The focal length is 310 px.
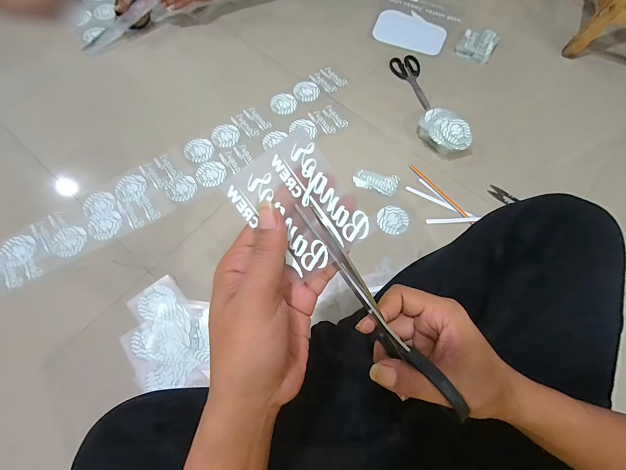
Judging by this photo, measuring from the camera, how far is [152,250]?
0.621 meters

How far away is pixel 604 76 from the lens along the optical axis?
85.2cm

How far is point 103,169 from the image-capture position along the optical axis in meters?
1.195

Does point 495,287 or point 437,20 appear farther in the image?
point 437,20

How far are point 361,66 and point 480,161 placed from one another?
40.3 cm

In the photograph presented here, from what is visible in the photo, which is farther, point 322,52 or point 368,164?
point 322,52

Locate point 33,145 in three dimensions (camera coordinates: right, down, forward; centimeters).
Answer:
(-94.3, -30.1, 101.9)

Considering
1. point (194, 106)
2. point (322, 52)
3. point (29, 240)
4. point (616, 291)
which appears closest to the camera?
point (616, 291)

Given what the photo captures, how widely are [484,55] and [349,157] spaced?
489mm

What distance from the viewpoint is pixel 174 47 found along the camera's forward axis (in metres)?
0.877

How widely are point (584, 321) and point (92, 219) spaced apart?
84.3 centimetres

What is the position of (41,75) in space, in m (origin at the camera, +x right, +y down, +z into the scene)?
(-0.914, -0.534, 1.024)

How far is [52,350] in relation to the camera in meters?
0.524

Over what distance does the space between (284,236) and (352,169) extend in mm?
542

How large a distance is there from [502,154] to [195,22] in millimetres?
891

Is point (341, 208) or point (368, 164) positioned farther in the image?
point (368, 164)

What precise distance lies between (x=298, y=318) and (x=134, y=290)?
49.2 centimetres

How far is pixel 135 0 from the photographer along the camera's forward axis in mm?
806

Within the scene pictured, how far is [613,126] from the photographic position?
79.3 centimetres

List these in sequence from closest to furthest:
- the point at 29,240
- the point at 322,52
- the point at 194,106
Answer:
the point at 29,240 → the point at 322,52 → the point at 194,106

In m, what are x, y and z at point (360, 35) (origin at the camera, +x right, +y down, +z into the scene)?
(0.134, -0.559, 0.878)

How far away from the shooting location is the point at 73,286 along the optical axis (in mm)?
583

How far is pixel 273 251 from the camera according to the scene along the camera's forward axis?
0.199 meters
